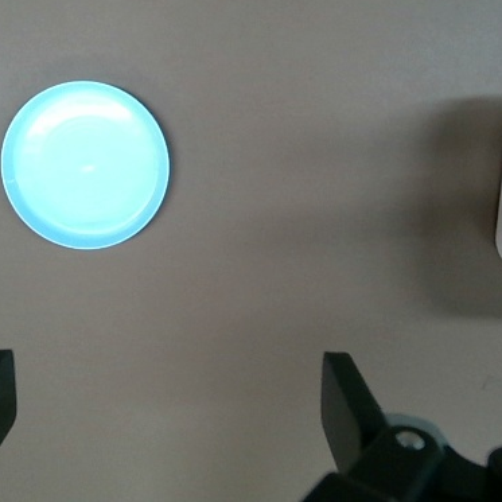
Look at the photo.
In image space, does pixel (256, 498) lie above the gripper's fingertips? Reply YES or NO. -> NO
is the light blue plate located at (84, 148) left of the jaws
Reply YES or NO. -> YES
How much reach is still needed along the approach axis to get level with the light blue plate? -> approximately 42.7cm
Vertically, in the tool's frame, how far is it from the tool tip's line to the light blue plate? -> up by 6.5cm
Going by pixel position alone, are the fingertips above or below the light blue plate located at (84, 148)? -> below
